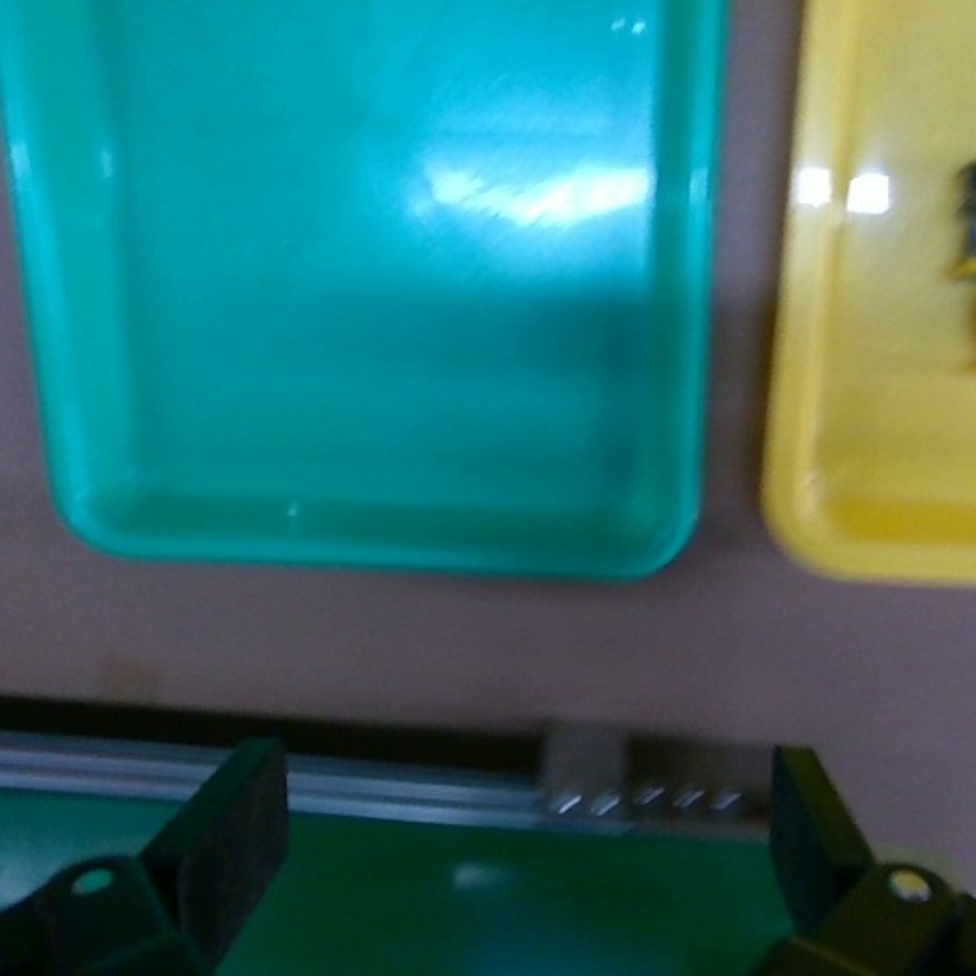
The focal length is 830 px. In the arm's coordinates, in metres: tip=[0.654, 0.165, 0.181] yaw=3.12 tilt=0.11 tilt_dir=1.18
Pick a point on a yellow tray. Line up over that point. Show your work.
Yellow tray: pixel (917, 467)
Where the gripper would land: (578, 516)
Gap right in the picture ~ 0.137 m
Gap up in the picture ~ 0.019 m
Picture right, in the arm's axes = (cos(yaw), sin(yaw)) = (cos(3.12), sin(3.12)) = (-1.000, 0.022)
Picture up, in the arm's axes = (-sin(yaw), cos(yaw)) = (-0.022, -1.000)
Move = gap right * picture right + gap up * picture up = 0.137 * (-1.000, 0.022) + 0.019 * (-0.022, -1.000) = (-0.137, -0.016) m
Goal = tip + move = (0.654, 0.165) + (-0.137, -0.016) = (0.517, 0.149) m
Length of the move = sqrt((-0.137)**2 + (-0.016)**2) = 0.138 m
Already lined up (within 0.02 m)? 0.138 >= 0.02, so no
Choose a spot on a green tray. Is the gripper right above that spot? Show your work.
Green tray: pixel (364, 206)
Where the gripper would land: (578, 516)
Gap right in the picture ~ -0.080 m
Gap up in the picture ~ 0.122 m
Picture right, in the arm's axes = (cos(yaw), sin(yaw)) = (cos(3.12), sin(3.12)) = (-1.000, 0.022)
Picture up, in the arm's axes = (-sin(yaw), cos(yaw)) = (-0.022, -1.000)
Move = gap right * picture right + gap up * picture up = -0.080 * (-1.000, 0.022) + 0.122 * (-0.022, -1.000) = (0.077, -0.124) m
Goal = tip + move = (0.654, 0.165) + (0.077, -0.124) = (0.731, 0.041) m
Length of the move = sqrt(0.077**2 + (-0.124)**2) = 0.146 m
Lined up (within 0.02 m)? 0.146 >= 0.02, so no
